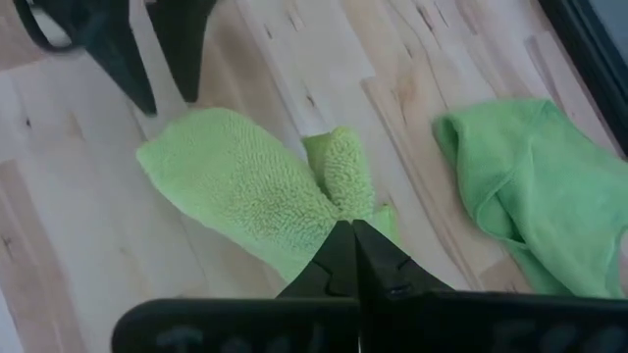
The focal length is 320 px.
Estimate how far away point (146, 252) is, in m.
0.253
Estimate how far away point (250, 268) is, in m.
0.264
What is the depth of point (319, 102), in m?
0.298
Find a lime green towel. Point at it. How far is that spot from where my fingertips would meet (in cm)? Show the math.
Where the fingertips would meet: at (346, 233), depth ~ 10.9 cm
Lime green towel: at (544, 185), depth ~ 29.4 cm
Forward = object depth - fingertip depth = 29.4 - 10.9 = 18.5 cm
Right of the fingertips ~ 20.3 cm
Down from the fingertips ~ -1.2 cm
Distance = sqrt(forward**2 + right**2 + down**2) = sqrt(18.5**2 + 20.3**2 + (-1.2)**2) = 27.5 cm
